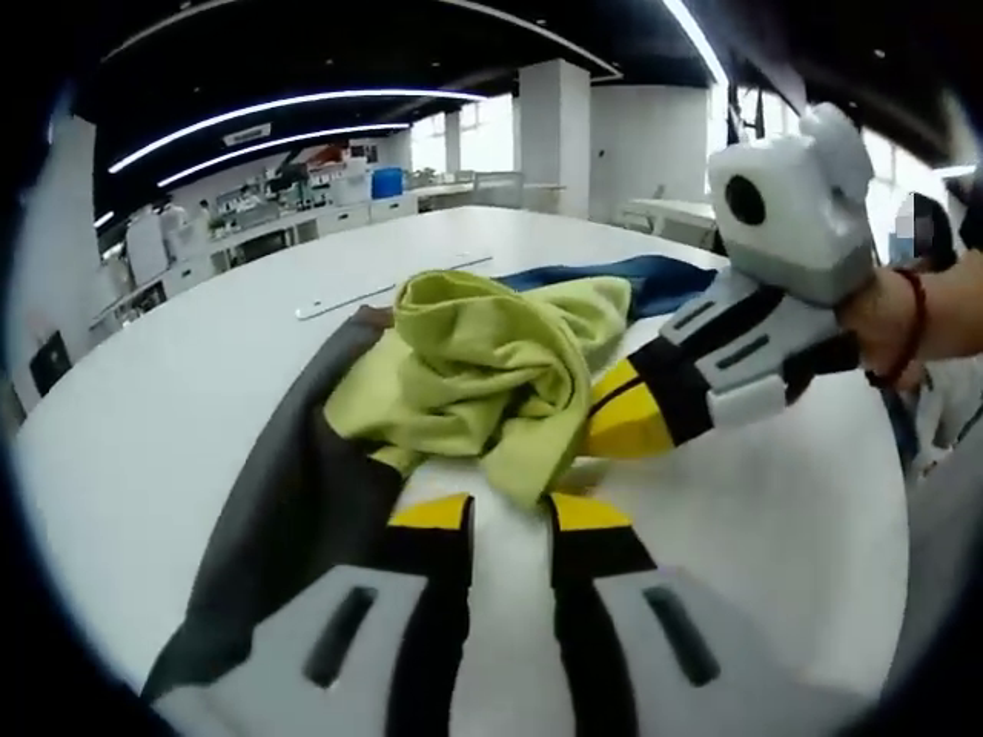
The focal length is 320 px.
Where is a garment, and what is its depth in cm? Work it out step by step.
Pixel: (479, 375)
Endpoints: (394, 330), (589, 406)
Span in the image = √((589 − 394)² + (406 − 330)²) = 209 px
True span ≈ 9.3 cm
Distance from the camera = focal length × true span ÷ span in the image = 320 × 9.3 ÷ 209 = 14.2 cm
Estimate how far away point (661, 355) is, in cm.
13.4
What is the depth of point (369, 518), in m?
0.122
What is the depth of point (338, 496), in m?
0.125
